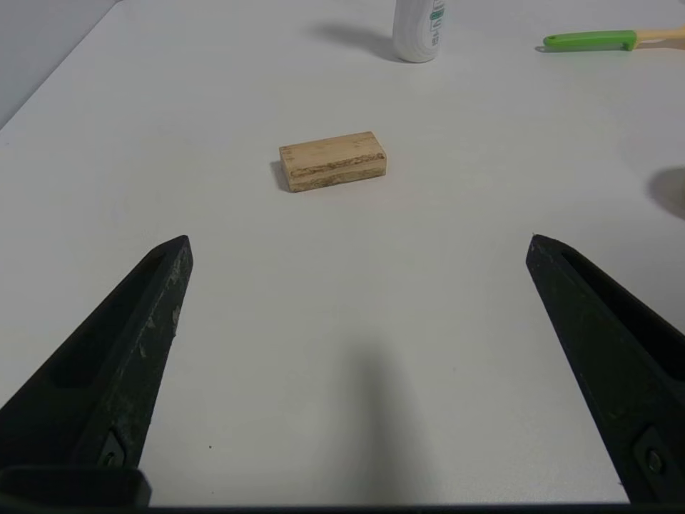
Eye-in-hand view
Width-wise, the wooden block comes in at 3.6 cm.
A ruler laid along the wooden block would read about 7.4 cm.
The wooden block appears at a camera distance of 32.3 cm.
